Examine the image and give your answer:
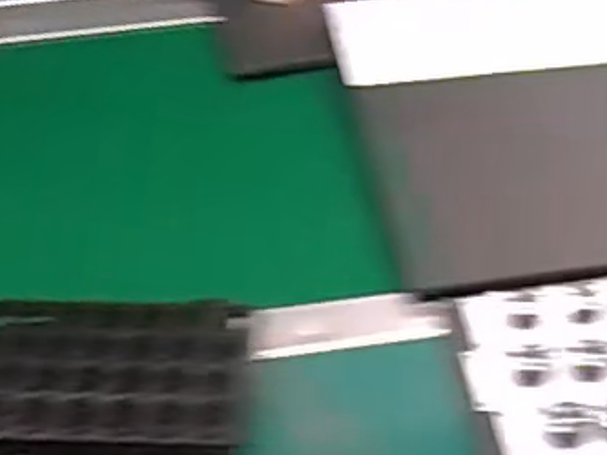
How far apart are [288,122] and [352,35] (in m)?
0.09

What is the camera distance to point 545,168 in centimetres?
78.6

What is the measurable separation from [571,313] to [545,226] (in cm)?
18.9

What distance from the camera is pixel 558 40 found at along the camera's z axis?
861 mm

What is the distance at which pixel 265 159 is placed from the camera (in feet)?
2.93

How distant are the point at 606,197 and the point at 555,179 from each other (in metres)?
0.04

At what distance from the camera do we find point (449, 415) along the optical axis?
0.58 metres

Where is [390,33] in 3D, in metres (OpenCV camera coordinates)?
(0.075, -0.166, 0.861)

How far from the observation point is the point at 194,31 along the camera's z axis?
895 millimetres

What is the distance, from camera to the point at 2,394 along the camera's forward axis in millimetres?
557

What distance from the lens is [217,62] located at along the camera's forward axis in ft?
2.92

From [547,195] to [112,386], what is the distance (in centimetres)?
38.7

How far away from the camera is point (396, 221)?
0.80 m

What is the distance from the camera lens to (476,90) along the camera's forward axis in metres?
0.79

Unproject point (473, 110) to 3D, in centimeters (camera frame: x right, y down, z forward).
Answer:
(13.3, -9.2, 79.1)

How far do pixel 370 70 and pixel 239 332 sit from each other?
1.001 ft

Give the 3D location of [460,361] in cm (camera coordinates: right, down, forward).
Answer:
(9.2, 7.7, 60.1)
